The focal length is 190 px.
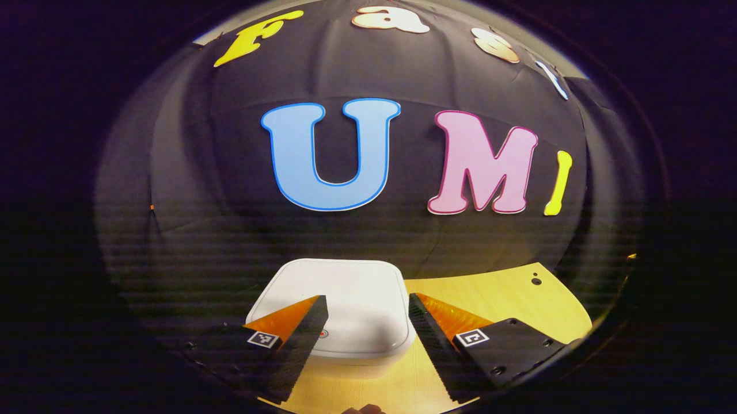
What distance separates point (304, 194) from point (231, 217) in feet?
0.984

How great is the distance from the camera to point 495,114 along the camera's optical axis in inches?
13.35

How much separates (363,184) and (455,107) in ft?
1.050

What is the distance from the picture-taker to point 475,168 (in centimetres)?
40.0

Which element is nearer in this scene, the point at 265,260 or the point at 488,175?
the point at 488,175

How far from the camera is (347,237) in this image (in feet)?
1.663

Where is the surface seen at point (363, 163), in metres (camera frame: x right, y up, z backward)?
(-0.014, 0.128, -0.410)

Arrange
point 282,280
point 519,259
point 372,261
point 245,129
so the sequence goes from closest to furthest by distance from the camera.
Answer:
point 282,280, point 372,261, point 245,129, point 519,259

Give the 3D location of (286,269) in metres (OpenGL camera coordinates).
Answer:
(-0.151, -0.120, -0.298)

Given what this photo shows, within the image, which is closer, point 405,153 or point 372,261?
point 372,261

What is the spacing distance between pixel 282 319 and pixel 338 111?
43.9 centimetres

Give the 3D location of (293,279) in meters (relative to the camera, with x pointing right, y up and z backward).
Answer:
(-0.126, -0.129, -0.272)

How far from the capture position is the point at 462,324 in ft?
0.265

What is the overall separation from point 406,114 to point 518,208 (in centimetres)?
47.0

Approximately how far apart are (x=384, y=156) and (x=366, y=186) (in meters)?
0.091

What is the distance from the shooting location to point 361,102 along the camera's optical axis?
1.160 ft

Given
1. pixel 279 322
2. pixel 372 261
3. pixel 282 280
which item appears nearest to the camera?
pixel 279 322

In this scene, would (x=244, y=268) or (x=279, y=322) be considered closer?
(x=279, y=322)

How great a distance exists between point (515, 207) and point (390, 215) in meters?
0.405

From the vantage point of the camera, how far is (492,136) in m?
0.363

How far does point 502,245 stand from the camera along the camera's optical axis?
52.6 cm

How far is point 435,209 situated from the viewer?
0.456 m

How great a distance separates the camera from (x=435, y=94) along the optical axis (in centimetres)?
33.7
